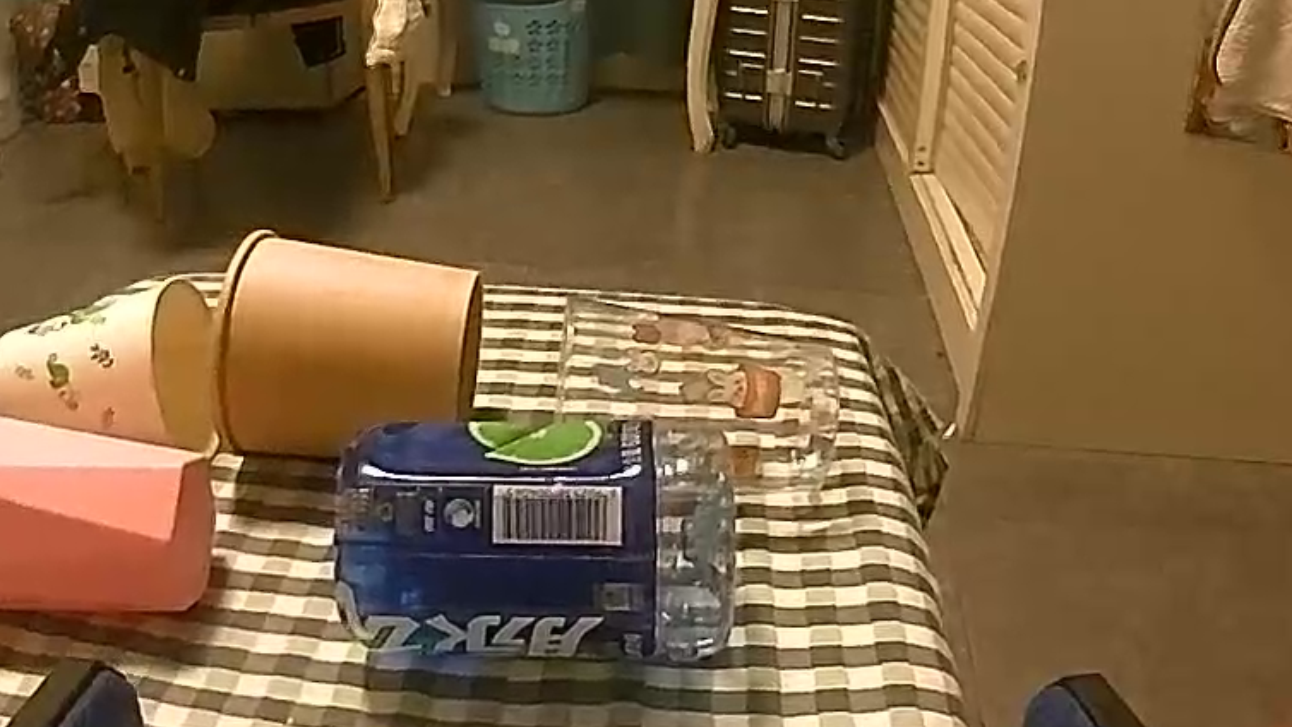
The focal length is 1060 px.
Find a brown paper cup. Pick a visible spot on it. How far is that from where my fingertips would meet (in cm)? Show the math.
Where the fingertips would meet: at (597, 661), depth: about 12.9 cm
Brown paper cup: at (333, 342), depth: about 36.2 cm
Ahead = object depth - fingertip depth = 36.2 - 12.9 = 23.3 cm
Right of the fingertips: about -9.0 cm
Down from the fingertips: about -4.6 cm
Distance = sqrt(ahead^2 + right^2 + down^2) = sqrt(23.3^2 + (-9.0)^2 + (-4.6)^2) = 25.4 cm
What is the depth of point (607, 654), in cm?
29.9
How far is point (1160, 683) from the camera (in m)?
0.948
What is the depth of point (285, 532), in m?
0.367
